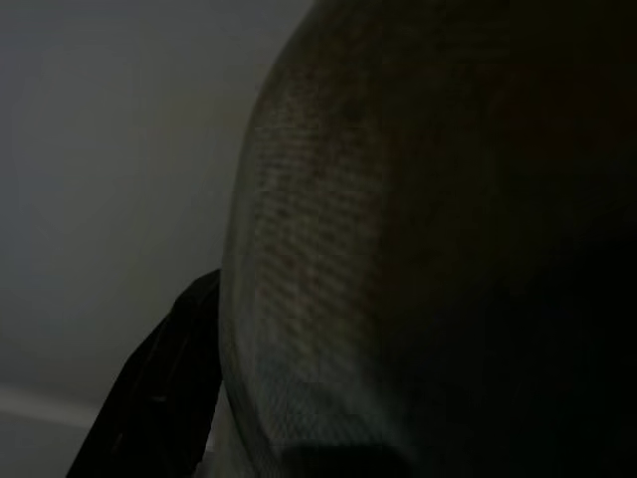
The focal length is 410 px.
pixel (143, 362) camera depth = 7.5 centimeters
true distance pixel (237, 328) to pixel (243, 377) = 0.9 centimeters
pixel (243, 377) camera distance = 7.4 centimeters
